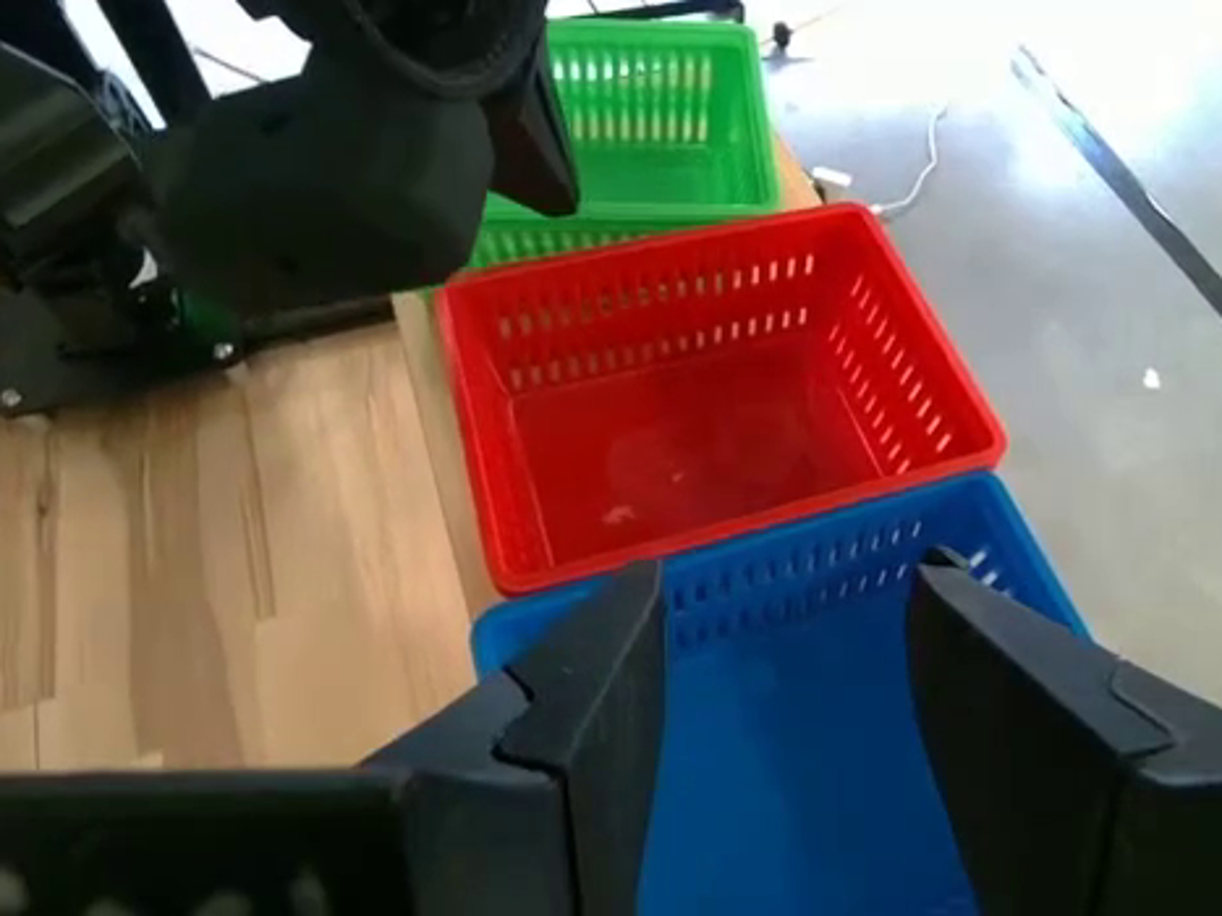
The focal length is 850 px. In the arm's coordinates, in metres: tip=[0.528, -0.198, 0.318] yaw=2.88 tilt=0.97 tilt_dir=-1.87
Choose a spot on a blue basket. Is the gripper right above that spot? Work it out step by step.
Blue basket: pixel (775, 681)
Where the gripper would land: (715, 843)
Gap right in the picture ≈ 0.019 m
Gap up in the picture ≈ 0.048 m
Picture right, in the arm's axes = (cos(yaw), sin(yaw)) = (cos(2.88), sin(2.88)) = (-0.966, 0.259)
Picture up, in the arm's axes = (-sin(yaw), cos(yaw)) = (-0.259, -0.966)
Move = gap right × picture right + gap up × picture up = 0.019 × (-0.966, 0.259) + 0.048 × (-0.259, -0.966) = (-0.031, -0.041) m
Target = tip + move = (0.528, -0.198) + (-0.031, -0.041) = (0.497, -0.239) m
Length of the move = √((-0.031)² + (-0.041)²) = 0.051 m
Lined up (within 0.02 m)? 0.051 ≥ 0.02, so no
